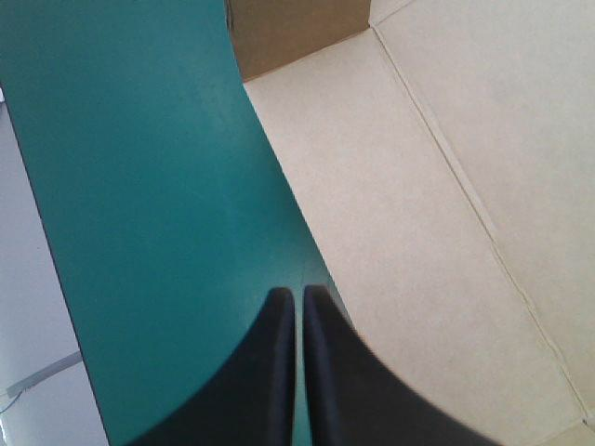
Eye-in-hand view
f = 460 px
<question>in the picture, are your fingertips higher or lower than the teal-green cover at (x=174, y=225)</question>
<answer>lower</answer>
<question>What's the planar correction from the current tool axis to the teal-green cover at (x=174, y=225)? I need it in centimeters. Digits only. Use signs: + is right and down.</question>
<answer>-10.0, 8.6</answer>
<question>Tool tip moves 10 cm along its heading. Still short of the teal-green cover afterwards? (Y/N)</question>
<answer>Y</answer>
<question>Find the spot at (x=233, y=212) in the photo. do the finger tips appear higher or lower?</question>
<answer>lower</answer>
